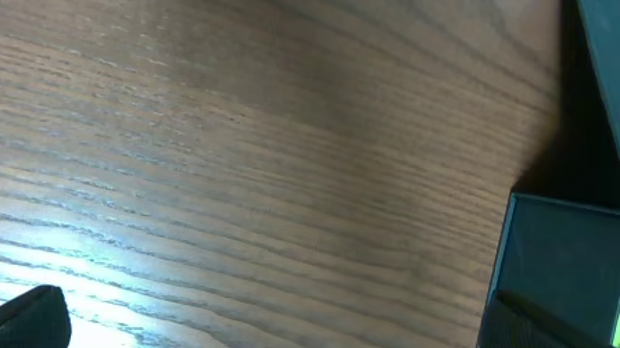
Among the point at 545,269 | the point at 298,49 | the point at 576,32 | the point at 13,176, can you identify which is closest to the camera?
the point at 13,176

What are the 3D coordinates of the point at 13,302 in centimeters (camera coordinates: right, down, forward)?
(-5.5, 2.4, 7.9)

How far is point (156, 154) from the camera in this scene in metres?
0.24

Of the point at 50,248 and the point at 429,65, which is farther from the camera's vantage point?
the point at 429,65

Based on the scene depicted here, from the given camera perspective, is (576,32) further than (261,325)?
Yes

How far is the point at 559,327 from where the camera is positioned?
7.9 cm

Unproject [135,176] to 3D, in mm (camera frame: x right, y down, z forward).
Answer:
(-94, 1, 234)

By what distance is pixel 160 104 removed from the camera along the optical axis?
0.23 meters

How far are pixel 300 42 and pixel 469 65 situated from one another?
111 mm

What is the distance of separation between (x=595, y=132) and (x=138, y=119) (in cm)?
30.3

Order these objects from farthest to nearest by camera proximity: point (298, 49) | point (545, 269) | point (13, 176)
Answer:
1. point (545, 269)
2. point (298, 49)
3. point (13, 176)

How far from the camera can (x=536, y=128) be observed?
31.0cm

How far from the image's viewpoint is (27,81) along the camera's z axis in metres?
0.21

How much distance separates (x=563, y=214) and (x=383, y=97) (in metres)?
0.12

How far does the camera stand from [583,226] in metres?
0.26

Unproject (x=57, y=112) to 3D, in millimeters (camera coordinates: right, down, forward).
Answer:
(-129, -31, 218)

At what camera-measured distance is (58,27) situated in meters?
0.21

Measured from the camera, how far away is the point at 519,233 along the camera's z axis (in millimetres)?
302

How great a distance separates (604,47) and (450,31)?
0.09 meters

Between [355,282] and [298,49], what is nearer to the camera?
[298,49]

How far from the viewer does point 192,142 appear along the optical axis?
24.1 centimetres

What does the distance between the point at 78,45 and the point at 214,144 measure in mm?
87
